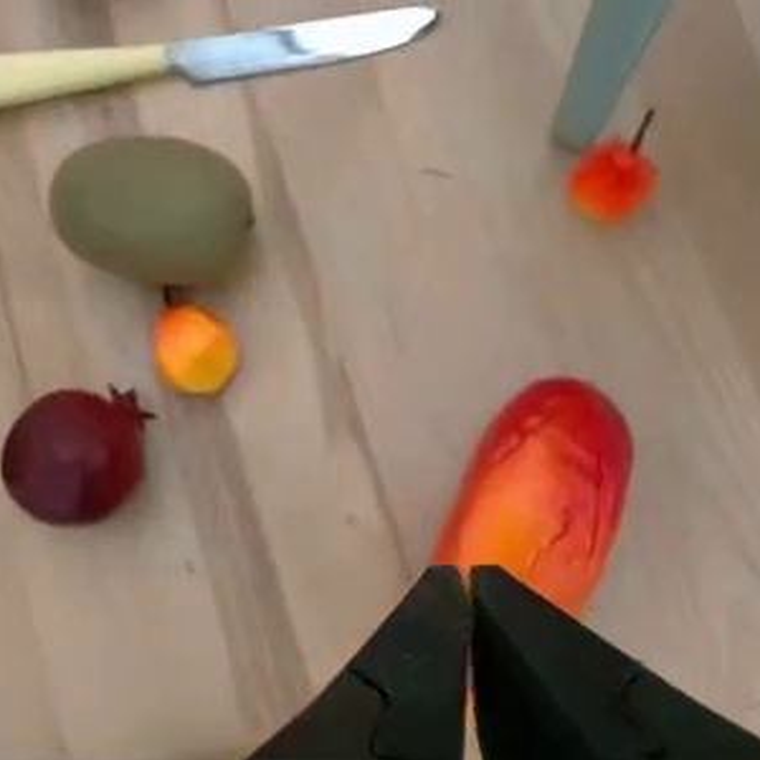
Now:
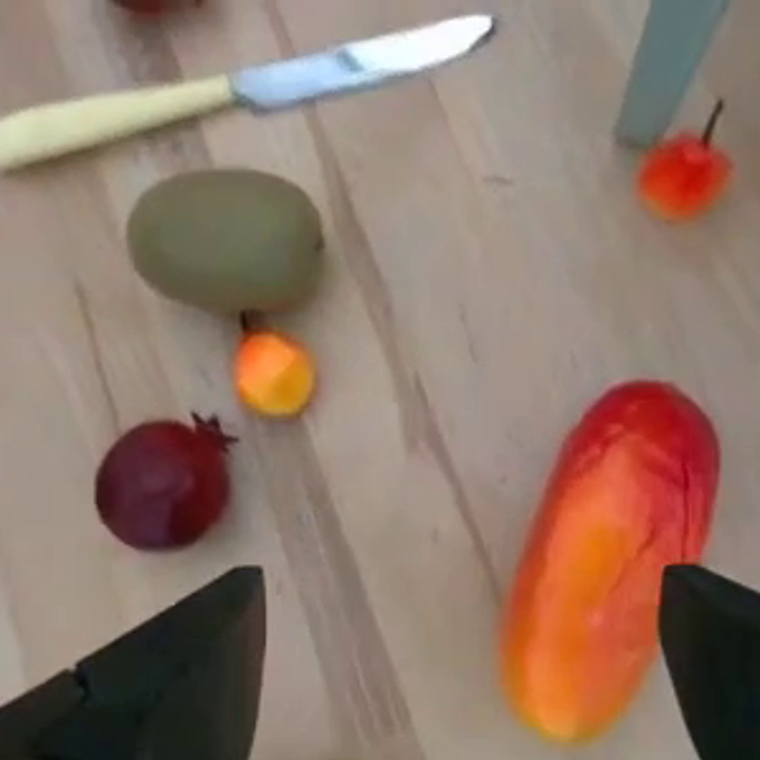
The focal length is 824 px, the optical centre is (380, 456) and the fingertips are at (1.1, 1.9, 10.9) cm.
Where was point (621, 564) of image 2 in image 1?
[534, 554]
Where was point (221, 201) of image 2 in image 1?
[150, 169]
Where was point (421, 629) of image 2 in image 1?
[332, 615]
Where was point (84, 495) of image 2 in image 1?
out of view
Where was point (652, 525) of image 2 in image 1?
[565, 518]
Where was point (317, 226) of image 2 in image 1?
[248, 203]
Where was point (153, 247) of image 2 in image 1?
[75, 210]
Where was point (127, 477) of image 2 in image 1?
[37, 447]
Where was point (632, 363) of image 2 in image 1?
[553, 359]
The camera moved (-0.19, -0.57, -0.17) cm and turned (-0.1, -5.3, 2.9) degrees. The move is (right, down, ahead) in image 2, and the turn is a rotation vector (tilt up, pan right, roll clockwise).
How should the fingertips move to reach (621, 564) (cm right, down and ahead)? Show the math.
Same point in image 1: (534, 554)
Lens distortion: small
Corrected for the turn = (534, 554) rotated by (0.1, 5.3, -2.9) degrees = (619, 545)
Parallax in y = 545 - 564 = -19 px
Pixels from centre = 545 - 456 = 89 px
Depth = (focal length × move down - pixels from centre × move ahead) / parallax = (824 × (-0.57) - 89 × (-0.17)) / (-19) = (-469.68 - (-15.13)) / (-19) = -454.55 / (-19) = 23.9 cm
Right of the camera = (x - centre x) × depth / focal length = (621 - 380) × 23.9 / 824 = 7.0 cm
Down from the camera = (y - centre y) × depth / focal length = (564 - 456) × 23.9 / 824 = 3.1 cm
Offset = (right, down, depth) - fingertips = (7.0, 3.1, 23.9) - (1.1, 1.9, 10.9) = (5.9, 1.2, 13.0) cm
Would the fingertips close on that exact spot? no
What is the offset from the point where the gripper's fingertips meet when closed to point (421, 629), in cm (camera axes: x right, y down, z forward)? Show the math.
Same point in image 1: (332, 615)
Lens distortion: small
Corrected for the turn = (332, 615) rotated by (0.1, 5.3, -2.9) degrees = (416, 614)
Parallax in y = 614 - 629 = -15 px
Pixels from centre = 614 - 456 = 158 px
Depth = (focal length × move down - pixels from centre × move ahead) / parallax = (824 × (-0.57) - 158 × (-0.17)) / (-15) = (-469.68 - (-26.86)) / (-15) = -442.82 / (-15) = 29.5 cm
Right of the camera = (x - centre x) × depth / focal length = (421 - 380) × 29.5 / 824 = 1.5 cm
Down from the camera = (y - centre y) × depth / focal length = (629 - 456) × 29.5 / 824 = 6.2 cm
Offset = (right, down, depth) - fingertips = (1.5, 6.2, 29.5) - (1.1, 1.9, 10.9) = (0.4, 4.3, 18.6) cm
Would the fingertips close on that exact spot? no
